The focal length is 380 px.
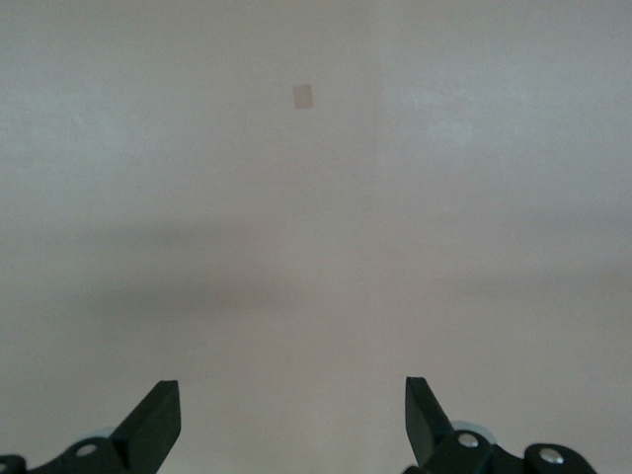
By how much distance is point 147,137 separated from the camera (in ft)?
1.642

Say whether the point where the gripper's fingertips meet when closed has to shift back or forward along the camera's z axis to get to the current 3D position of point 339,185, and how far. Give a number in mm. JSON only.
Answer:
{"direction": "forward", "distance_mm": 352}

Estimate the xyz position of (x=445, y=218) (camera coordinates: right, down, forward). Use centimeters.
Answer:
(17.5, -3.1, 52.7)

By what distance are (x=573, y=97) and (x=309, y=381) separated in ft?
1.758

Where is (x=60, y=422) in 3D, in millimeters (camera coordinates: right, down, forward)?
(-399, 279, 586)

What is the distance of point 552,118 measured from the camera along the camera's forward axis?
50.1 centimetres

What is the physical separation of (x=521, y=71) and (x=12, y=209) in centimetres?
70.2

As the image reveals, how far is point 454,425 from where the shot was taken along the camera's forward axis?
59.6cm

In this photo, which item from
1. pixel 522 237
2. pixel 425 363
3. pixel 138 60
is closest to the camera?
pixel 138 60

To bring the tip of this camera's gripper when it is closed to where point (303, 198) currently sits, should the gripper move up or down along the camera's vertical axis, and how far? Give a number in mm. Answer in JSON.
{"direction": "up", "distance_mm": 120}

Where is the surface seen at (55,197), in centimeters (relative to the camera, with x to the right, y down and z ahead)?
(-35.7, -5.9, 51.4)

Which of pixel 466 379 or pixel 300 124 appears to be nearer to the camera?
pixel 300 124

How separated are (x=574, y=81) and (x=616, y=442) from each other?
1.831 feet

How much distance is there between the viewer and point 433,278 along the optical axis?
1.788ft

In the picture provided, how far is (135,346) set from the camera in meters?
0.561

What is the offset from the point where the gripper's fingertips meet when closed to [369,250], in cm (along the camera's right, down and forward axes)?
(8.1, -5.0, 37.1)

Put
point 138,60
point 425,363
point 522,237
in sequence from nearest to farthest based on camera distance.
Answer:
point 138,60, point 522,237, point 425,363

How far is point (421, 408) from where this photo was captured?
4.88 inches

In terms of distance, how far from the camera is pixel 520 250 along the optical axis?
53.8cm

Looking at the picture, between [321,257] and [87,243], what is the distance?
0.326m

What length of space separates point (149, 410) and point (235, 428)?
527mm

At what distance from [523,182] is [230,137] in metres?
0.399

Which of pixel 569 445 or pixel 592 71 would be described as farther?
pixel 569 445

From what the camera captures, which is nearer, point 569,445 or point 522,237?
point 522,237

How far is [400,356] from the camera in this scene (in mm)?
570

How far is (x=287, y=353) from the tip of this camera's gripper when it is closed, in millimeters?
417

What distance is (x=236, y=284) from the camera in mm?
544
